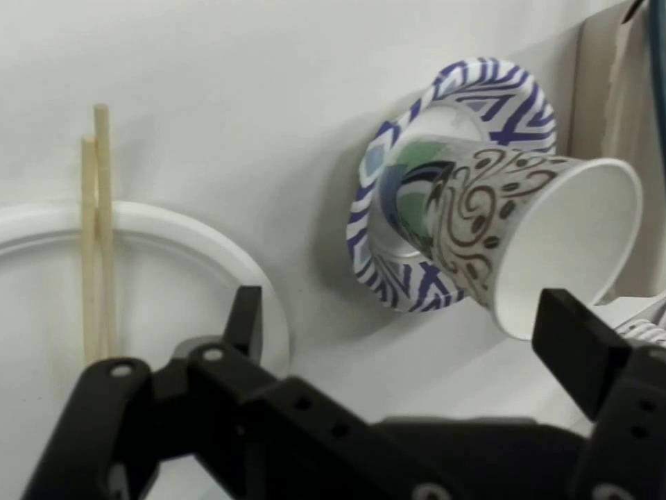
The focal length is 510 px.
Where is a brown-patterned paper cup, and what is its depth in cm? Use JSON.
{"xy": [521, 217], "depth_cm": 20.0}
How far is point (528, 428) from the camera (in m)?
0.094
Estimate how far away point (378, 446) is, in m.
0.078
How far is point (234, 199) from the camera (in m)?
0.262
